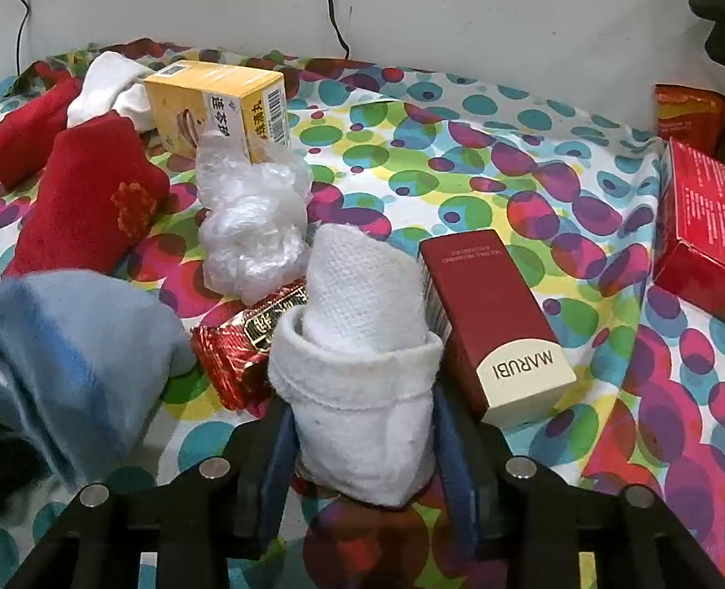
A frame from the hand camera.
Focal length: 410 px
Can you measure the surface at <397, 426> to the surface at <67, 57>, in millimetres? 468 millimetres
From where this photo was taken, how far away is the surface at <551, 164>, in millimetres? 201 millimetres
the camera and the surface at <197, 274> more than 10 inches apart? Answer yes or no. No
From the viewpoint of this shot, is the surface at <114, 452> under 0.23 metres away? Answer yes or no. Yes
